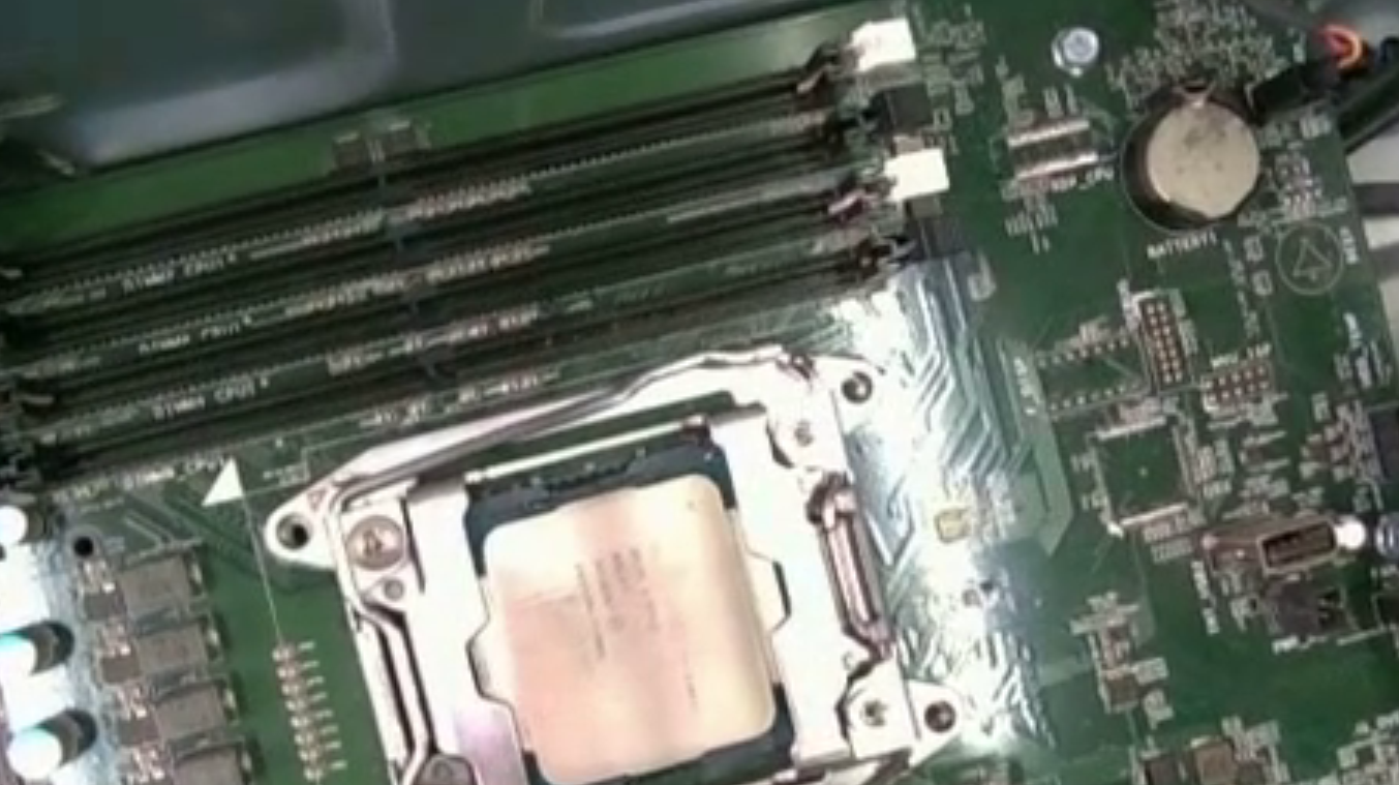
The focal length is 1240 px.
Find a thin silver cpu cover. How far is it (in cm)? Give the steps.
Position in the image: (625, 640)
Edge pixels: (371, 693), (868, 560)
Span in pixels = √((868 − 371)² + (693 − 560)²) = 514 px
Physical span ≈ 8.2 cm
Depth = focal length × physical span ÷ span in pixels = 1240 × 8.2 ÷ 514 = 19.8 cm
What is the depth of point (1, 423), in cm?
18.1
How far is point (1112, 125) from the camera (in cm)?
20.9
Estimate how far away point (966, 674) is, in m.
0.205
